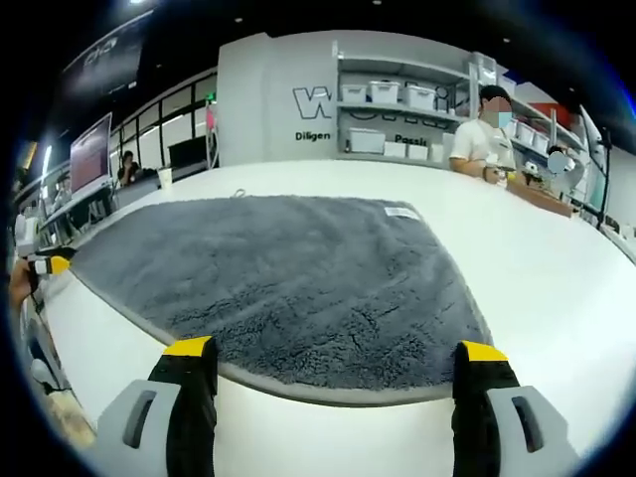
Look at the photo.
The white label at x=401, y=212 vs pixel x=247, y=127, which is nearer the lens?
white label at x=401, y=212
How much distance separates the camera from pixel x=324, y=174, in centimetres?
65.9
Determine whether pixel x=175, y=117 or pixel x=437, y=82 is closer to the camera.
pixel x=437, y=82
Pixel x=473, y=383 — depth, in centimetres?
5.8
